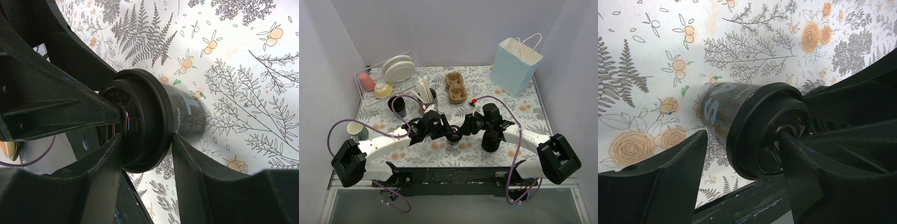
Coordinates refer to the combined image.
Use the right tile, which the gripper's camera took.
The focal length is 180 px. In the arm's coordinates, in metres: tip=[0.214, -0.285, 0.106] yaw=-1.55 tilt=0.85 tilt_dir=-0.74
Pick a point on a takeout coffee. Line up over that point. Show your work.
Takeout coffee: at (722, 109)
Where the gripper would land: (742, 135)
Offset right in the image ~ -0.004 m
Offset up in the image ~ 0.018 m
Image right, in the arm's axes = (cos(yaw), sin(yaw)) = (cos(-1.55), sin(-1.55)) = (0.021, -1.000)
Image up, in the arm's axes = (-sin(yaw), cos(yaw)) = (1.000, 0.021)
Move = offset right * image right + offset up * image up = -0.004 * (0.021, -1.000) + 0.018 * (1.000, 0.021) = (0.018, 0.004) m
Goal = tip + move = (0.214, -0.285) + (0.018, 0.004) = (0.232, -0.281) m
Length of the move = sqrt(0.018**2 + 0.004**2) = 0.018 m
Lined up before the move (within 0.02 m)? 0.018 < 0.02, so yes
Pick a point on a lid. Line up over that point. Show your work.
Lid: at (757, 135)
Where the gripper would land: (742, 135)
Offset right in the image ~ -0.003 m
Offset up in the image ~ 0.009 m
Image right, in the arm's axes = (cos(yaw), sin(yaw)) = (cos(-1.55), sin(-1.55)) = (0.021, -1.000)
Image up, in the arm's axes = (-sin(yaw), cos(yaw)) = (1.000, 0.021)
Move = offset right * image right + offset up * image up = -0.003 * (0.021, -1.000) + 0.009 * (1.000, 0.021) = (0.009, 0.003) m
Goal = tip + move = (0.214, -0.285) + (0.009, 0.003) = (0.223, -0.282) m
Length of the move = sqrt(0.009**2 + 0.003**2) = 0.009 m
Lined up before the move (within 0.02 m)? 0.009 < 0.02, so yes
